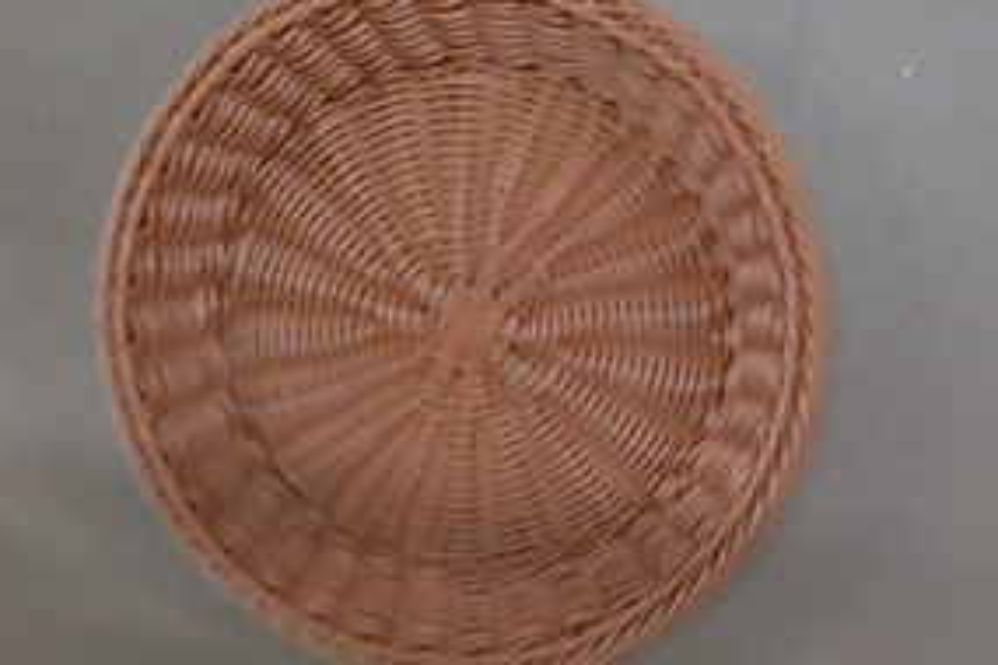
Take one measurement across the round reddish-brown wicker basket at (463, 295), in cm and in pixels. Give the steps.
Real span ≈ 29.3 cm
Edges: (99, 316), (824, 316)
Apparent span = 824 - 99 = 725 px
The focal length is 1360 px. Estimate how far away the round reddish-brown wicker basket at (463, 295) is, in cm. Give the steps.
Depth = focal length · real span / apparent span = 1360 · 29.3 / 725 = 55.0 cm
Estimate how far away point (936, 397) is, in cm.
59.7
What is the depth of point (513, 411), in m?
0.593
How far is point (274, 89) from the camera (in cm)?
54.3
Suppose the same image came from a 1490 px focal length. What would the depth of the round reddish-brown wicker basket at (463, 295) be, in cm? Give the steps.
Depth = focal length · real span / apparent span = 1490 · 29.3 / 725 = 60.2 cm
